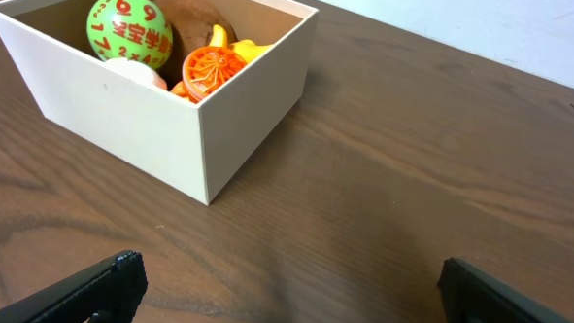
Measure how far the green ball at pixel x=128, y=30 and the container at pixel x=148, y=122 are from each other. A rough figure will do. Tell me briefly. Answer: Close to 9 centimeters.
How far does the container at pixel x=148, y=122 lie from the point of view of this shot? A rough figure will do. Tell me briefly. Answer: Approximately 21 centimeters.
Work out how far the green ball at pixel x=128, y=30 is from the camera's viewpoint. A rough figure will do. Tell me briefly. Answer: That's 25 centimeters.
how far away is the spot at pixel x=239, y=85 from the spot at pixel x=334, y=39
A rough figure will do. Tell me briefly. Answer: That's roughly 32 centimeters.
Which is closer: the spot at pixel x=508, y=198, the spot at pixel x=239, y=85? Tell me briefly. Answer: The spot at pixel x=239, y=85 sits closer.
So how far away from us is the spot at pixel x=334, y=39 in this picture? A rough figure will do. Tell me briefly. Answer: I'd say 48 centimeters.
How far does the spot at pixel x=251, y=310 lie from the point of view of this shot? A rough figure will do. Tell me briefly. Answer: 20 centimeters, roughly.
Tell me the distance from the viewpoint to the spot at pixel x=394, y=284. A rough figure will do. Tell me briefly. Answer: About 23 centimeters.
